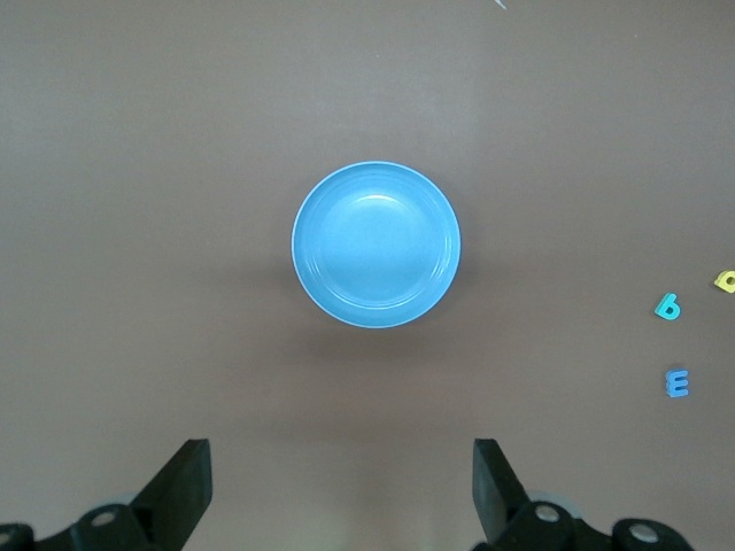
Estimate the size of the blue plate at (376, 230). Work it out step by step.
Real size ≈ 19.5 cm
Edge pixels: (292, 245), (459, 245)
Size in pixels = 459 - 292 = 167 px
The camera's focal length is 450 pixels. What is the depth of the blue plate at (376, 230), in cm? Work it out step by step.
Depth = focal length · real size / size in pixels = 450 · 19.5 / 167 = 52.5 cm
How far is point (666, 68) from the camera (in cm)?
49.4
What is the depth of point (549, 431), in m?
0.600
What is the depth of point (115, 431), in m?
0.610
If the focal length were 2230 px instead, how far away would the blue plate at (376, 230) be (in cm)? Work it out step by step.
Depth = focal length · real size / size in pixels = 2230 · 19.5 / 167 = 260.4 cm
